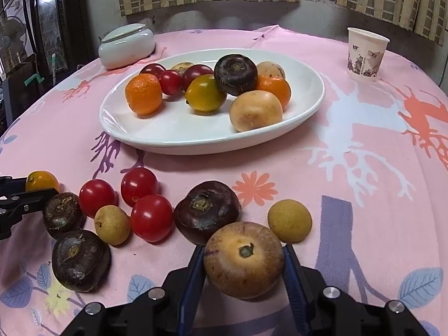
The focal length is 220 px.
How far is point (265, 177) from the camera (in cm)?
17.0
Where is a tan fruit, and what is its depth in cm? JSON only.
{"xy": [111, 221], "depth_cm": 12.2}
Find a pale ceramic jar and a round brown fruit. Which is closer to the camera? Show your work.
Pale ceramic jar: at (129, 43), depth ≈ 34.6 cm
Round brown fruit: at (242, 256), depth ≈ 9.9 cm
Comparison: 9.9 < 34.6
Answer: round brown fruit
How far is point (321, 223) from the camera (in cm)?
14.3
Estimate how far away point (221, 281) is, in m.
0.099
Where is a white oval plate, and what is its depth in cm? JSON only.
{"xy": [175, 131], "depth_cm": 20.0}
